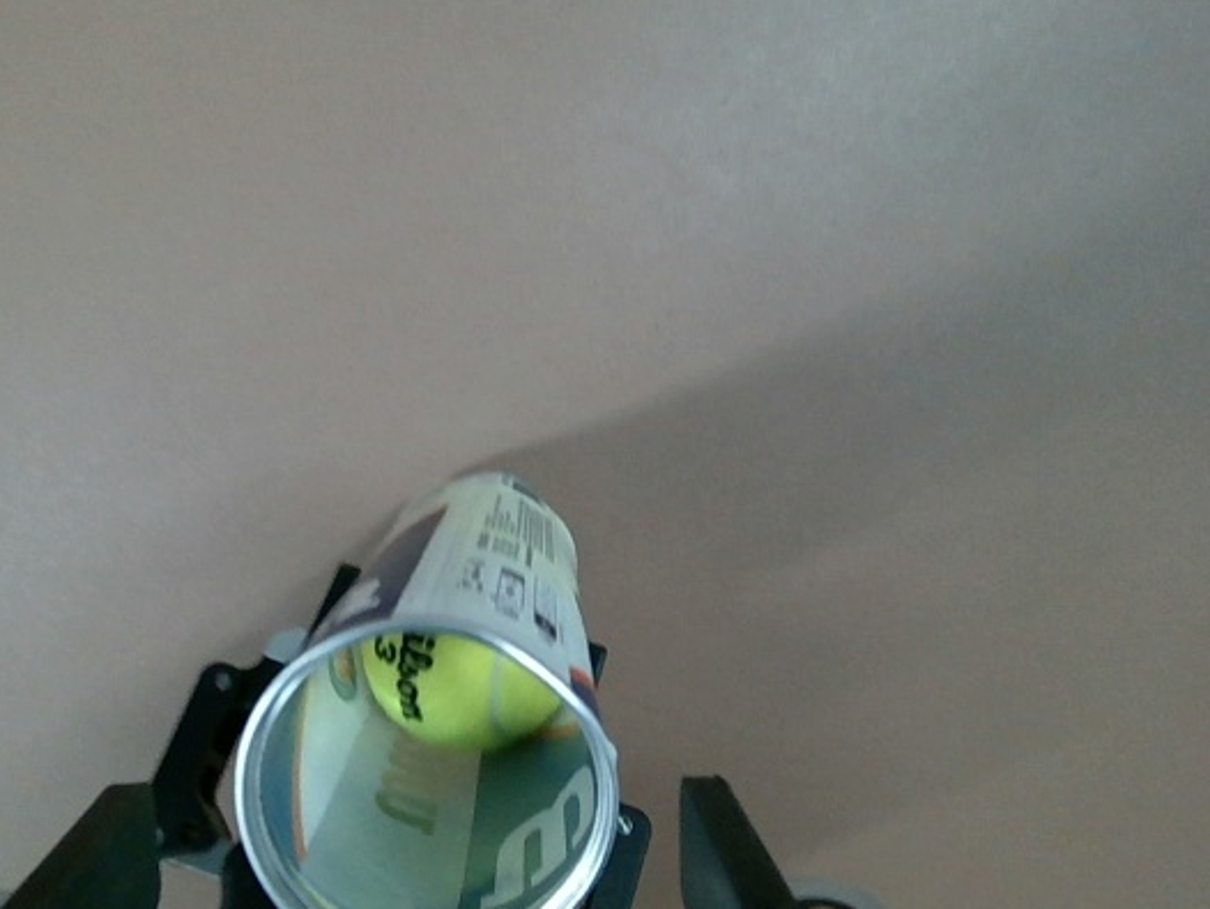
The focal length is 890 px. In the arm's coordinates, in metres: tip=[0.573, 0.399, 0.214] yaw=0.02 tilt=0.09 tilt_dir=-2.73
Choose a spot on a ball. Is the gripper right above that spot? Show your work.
Ball: pixel (463, 686)
Going straight down, the gripper lands at: (462, 644)
Gap right in the picture ≈ 0.001 m
Gap up in the picture ≈ -0.013 m
Picture right, in the arm's axes = (cos(yaw), sin(yaw)) = (cos(0.02), sin(0.02)) = (1.000, 0.020)
Picture up, in the arm's axes = (-sin(yaw), cos(yaw)) = (-0.020, 1.000)
Move = gap right × picture right + gap up × picture up = 0.001 × (1.000, 0.020) + (-0.013) × (-0.020, 1.000) = (0.001, -0.013) m
Target = tip + move = (0.573, 0.399) + (0.001, -0.013) = (0.574, 0.386) m
Length of the move = √(0.001² + (-0.013)²) = 0.013 m
Lined up (within 0.02 m)? 0.013 < 0.02, so yes
